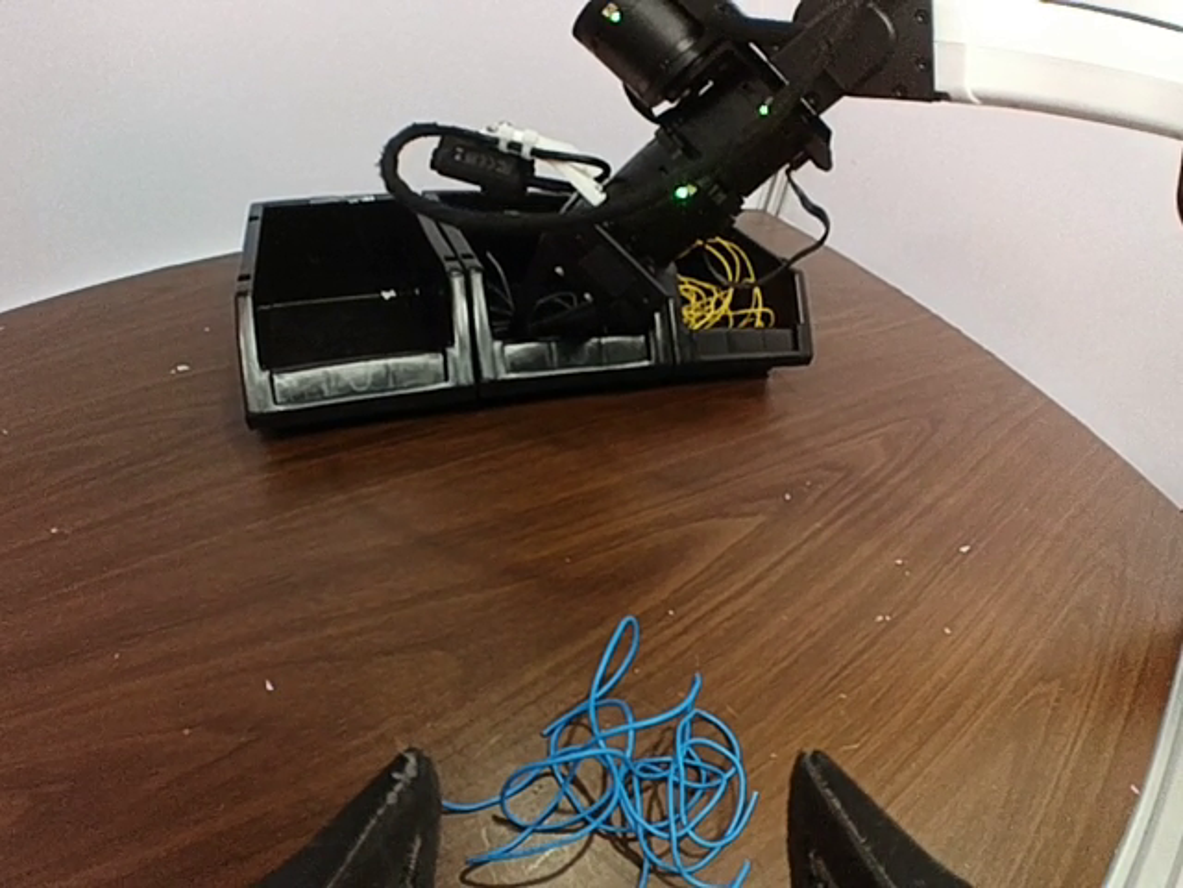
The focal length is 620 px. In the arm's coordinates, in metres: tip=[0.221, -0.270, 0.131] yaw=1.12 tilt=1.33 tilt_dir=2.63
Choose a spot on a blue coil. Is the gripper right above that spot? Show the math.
Blue coil: pixel (688, 781)
Spot straight below the gripper: below the picture
Gap right in the picture ≈ 0.052 m
Gap up in the picture ≈ 0.049 m
Picture right, in the arm's axes = (cos(yaw), sin(yaw)) = (cos(1.12), sin(1.12)) = (0.436, 0.900)
Picture up, in the arm's axes = (-sin(yaw), cos(yaw)) = (-0.900, 0.436)
Move = gap right × picture right + gap up × picture up = 0.052 × (0.436, 0.900) + 0.049 × (-0.900, 0.436) = (-0.021, 0.068) m
Target = tip + move = (0.221, -0.270) + (-0.021, 0.068) = (0.200, -0.202) m
Length of the move = √((-0.021)² + 0.068²) = 0.071 m
Lined up (within 0.02 m)? 0.071 ≥ 0.02, so no
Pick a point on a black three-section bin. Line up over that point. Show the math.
Black three-section bin: pixel (372, 306)
Spot straight below the gripper: below the picture
Gap right in the picture ≈ -0.153 m
Gap up in the picture ≈ 0.353 m
Picture right, in the arm's axes = (cos(yaw), sin(yaw)) = (cos(1.12), sin(1.12)) = (0.436, 0.900)
Picture up, in the arm's axes = (-sin(yaw), cos(yaw)) = (-0.900, 0.436)
Move = gap right × picture right + gap up × picture up = -0.153 × (0.436, 0.900) + 0.353 × (-0.900, 0.436) = (-0.384, 0.016) m
Target = tip + move = (0.221, -0.270) + (-0.384, 0.016) = (-0.163, -0.254) m
Length of the move = √((-0.384)² + 0.016²) = 0.384 m
Already lined up (within 0.02 m)? 0.384 ≥ 0.02, so no
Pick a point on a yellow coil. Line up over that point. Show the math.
Yellow coil: pixel (708, 304)
Spot straight below the gripper: below the picture
Gap right in the picture ≈ 0.084 m
Gap up in the picture ≈ 0.366 m
Picture right, in the arm's axes = (cos(yaw), sin(yaw)) = (cos(1.12), sin(1.12)) = (0.436, 0.900)
Picture up, in the arm's axes = (-sin(yaw), cos(yaw)) = (-0.900, 0.436)
Move = gap right × picture right + gap up × picture up = 0.084 × (0.436, 0.900) + 0.366 × (-0.900, 0.436) = (-0.293, 0.235) m
Target = tip + move = (0.221, -0.270) + (-0.293, 0.235) = (-0.072, -0.035) m
Length of the move = √((-0.293)² + 0.235²) = 0.376 m
Already lined up (within 0.02 m)? 0.376 ≥ 0.02, so no
